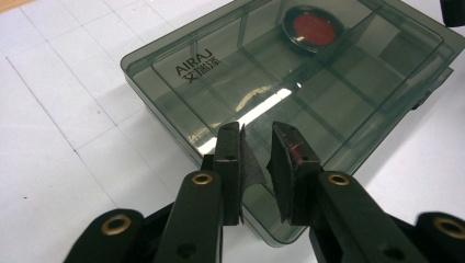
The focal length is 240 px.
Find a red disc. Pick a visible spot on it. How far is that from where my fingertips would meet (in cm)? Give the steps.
Where the fingertips would meet: at (254, 145), depth ≈ 11.2 cm
Red disc: at (314, 29), depth ≈ 21.2 cm
Ahead = object depth - fingertip depth = 21.2 - 11.2 = 10.0 cm
Right of the fingertips ≈ 6.3 cm
Down from the fingertips ≈ -9.8 cm
Straight-line distance = √(ahead² + right² + down²) = √(10.0² + 6.3² + (-9.8)²) = 15.4 cm
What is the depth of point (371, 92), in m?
0.200
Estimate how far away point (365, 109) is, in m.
0.193
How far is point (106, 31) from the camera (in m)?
0.203
